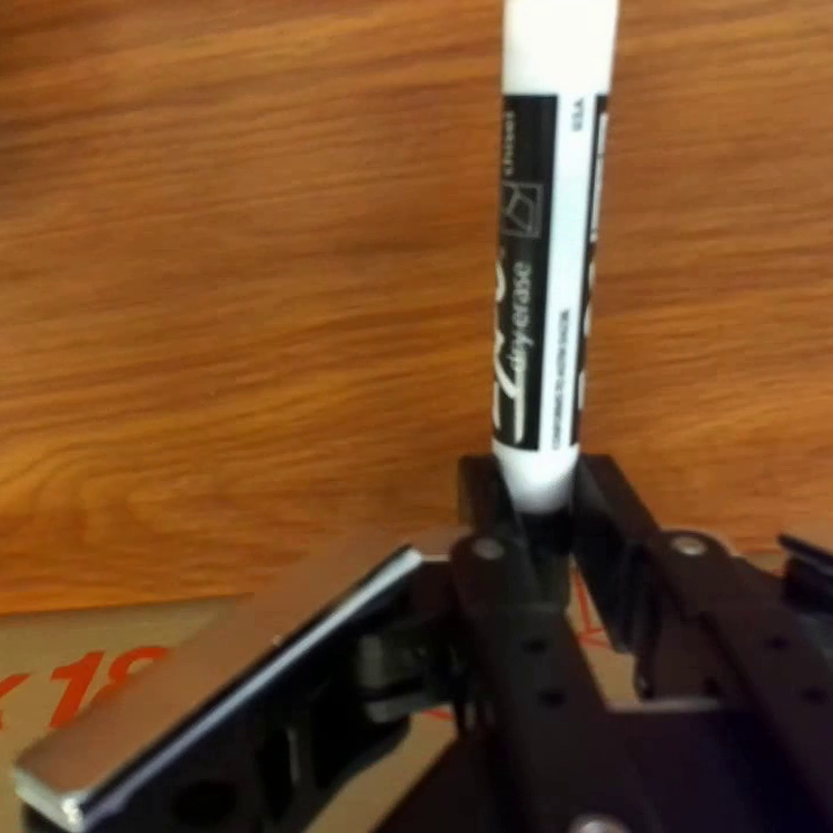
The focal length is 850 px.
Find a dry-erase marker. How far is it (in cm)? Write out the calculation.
Position in the image: (551, 260)
Edge pixels: (500, 255), (592, 258)
Size in the image = √((592 − 500)² + (258 − 255)²) = 92 px
Real size ≈ 1.5 cm
Depth = focal length × real size / size in the image = 850 × 1.5 / 92 = 13.9 cm
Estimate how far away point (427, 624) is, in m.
0.12
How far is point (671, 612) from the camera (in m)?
0.12
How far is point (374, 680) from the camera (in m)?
0.10
